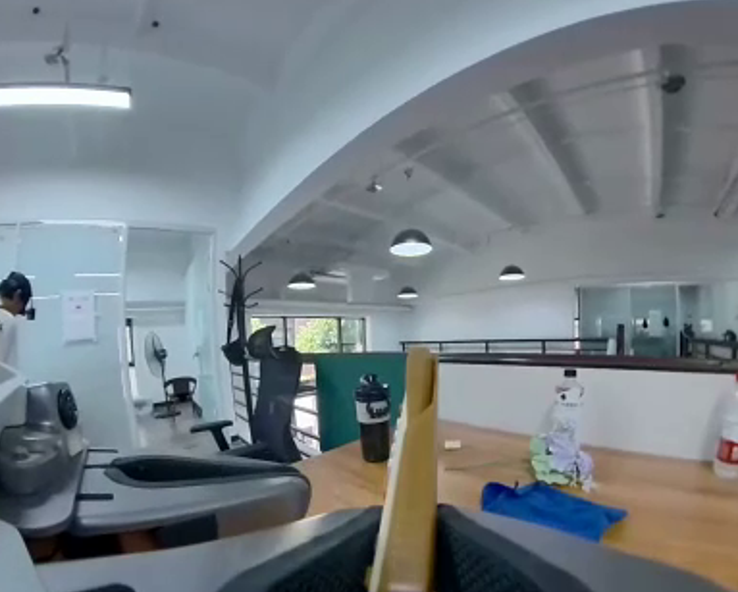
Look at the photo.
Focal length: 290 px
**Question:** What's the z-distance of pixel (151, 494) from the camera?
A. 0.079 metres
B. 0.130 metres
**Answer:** A

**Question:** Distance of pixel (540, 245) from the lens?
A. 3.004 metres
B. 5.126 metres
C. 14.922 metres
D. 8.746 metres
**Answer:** B

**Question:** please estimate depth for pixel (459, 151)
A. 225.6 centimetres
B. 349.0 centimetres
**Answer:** B

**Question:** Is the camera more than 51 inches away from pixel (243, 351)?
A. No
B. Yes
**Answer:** B

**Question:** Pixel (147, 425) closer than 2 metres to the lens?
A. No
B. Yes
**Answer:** A

